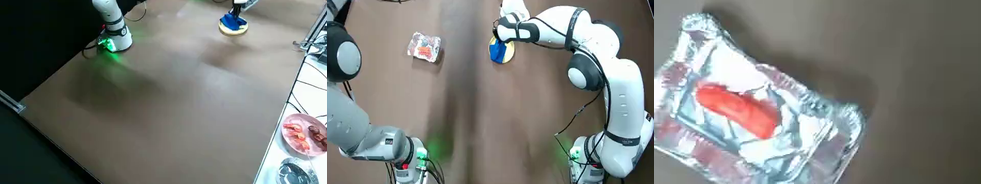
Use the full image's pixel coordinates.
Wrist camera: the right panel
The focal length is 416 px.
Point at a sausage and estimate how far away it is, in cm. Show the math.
Position in the image: (737, 108)
Edge pixels: (702, 85), (775, 127)
Span in pixels = √((775 - 702)² + (127 - 85)²) = 84 px
Physical span ≈ 9.2 cm
Distance = focal length · physical span / span in pixels = 416 · 9.2 / 84 = 45.6 cm
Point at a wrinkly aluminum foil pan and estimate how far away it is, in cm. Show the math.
Position in the image: (752, 132)
Edge pixels: (659, 69), (840, 175)
Span in pixels = √((840 - 659)² + (175 - 69)²) = 210 px
Physical span ≈ 22.1 cm
Distance = focal length · physical span / span in pixels = 416 · 22.1 / 210 = 43.8 cm
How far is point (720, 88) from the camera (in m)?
0.445
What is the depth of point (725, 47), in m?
0.424
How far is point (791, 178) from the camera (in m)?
0.480
